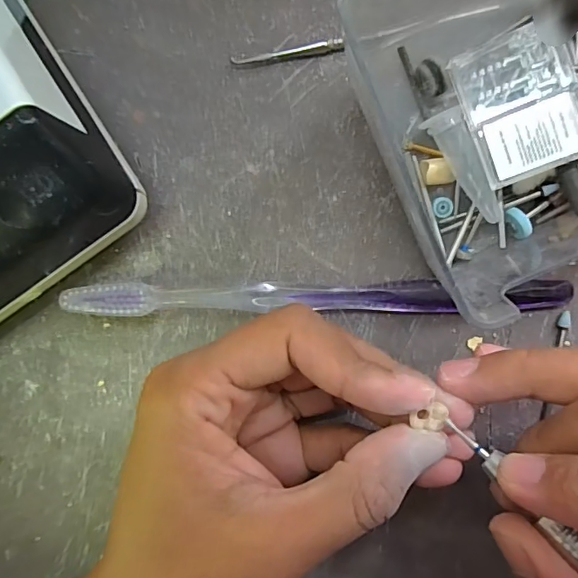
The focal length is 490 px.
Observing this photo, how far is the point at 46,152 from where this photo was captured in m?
0.145

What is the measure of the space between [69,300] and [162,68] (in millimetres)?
101

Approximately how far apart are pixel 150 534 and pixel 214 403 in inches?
1.59

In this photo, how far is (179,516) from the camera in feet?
0.441

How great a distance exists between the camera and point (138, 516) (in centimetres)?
14.0

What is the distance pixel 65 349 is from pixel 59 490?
0.190 ft

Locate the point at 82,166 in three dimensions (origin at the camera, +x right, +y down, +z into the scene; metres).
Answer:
(-0.062, -0.037, 0.152)

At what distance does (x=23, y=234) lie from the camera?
0.509ft

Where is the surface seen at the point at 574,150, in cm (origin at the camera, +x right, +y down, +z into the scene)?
(9.0, -4.4, 15.0)

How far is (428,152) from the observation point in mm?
174

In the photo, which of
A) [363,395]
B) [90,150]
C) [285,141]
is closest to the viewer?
[363,395]

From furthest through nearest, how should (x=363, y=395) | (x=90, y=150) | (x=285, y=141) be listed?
(x=285, y=141)
(x=90, y=150)
(x=363, y=395)

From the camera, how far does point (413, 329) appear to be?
187 mm

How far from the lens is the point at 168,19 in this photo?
0.206 metres

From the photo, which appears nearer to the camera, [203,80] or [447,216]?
[447,216]

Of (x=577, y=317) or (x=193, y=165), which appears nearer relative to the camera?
(x=577, y=317)

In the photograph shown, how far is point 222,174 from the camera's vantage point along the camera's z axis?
20.1cm

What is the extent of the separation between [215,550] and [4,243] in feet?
0.366

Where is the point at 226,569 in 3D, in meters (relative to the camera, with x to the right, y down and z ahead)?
(-0.016, 0.074, 0.128)

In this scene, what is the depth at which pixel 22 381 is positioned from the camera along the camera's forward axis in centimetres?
20.9

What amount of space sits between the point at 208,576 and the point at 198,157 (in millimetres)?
150

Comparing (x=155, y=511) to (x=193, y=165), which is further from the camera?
(x=193, y=165)

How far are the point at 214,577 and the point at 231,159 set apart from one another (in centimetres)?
14.8
